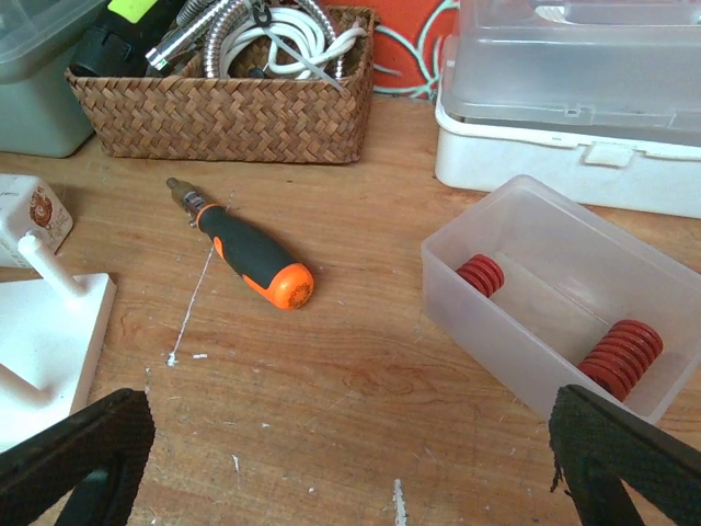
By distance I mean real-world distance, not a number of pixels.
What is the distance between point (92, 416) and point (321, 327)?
0.230m

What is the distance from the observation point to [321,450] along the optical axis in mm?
251

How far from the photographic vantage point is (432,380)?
0.913 ft

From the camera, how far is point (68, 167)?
0.421 metres

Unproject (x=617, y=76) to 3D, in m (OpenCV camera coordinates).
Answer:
(0.189, -0.129, 0.294)

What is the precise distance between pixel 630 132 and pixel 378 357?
25.2 cm

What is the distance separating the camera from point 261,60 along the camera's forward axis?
411 millimetres

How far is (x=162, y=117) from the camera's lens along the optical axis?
38.0 cm

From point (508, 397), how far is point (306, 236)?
0.197 m

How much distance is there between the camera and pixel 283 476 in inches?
9.54

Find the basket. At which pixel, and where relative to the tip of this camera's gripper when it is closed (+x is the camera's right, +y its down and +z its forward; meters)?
[225,104], offset (-0.106, -0.167, 0.269)

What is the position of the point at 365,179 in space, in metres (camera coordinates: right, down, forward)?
(0.017, -0.078, 0.405)

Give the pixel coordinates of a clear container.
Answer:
[527,340]

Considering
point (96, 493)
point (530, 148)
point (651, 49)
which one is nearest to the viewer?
point (96, 493)

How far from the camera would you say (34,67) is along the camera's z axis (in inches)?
13.99

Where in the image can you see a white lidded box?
(582,100)

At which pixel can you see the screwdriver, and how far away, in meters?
[245, 258], 0.303 meters

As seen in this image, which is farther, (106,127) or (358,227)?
(106,127)

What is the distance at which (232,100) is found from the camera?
1.184 feet

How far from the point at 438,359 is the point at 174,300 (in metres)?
0.198

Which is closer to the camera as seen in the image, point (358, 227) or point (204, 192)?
point (358, 227)
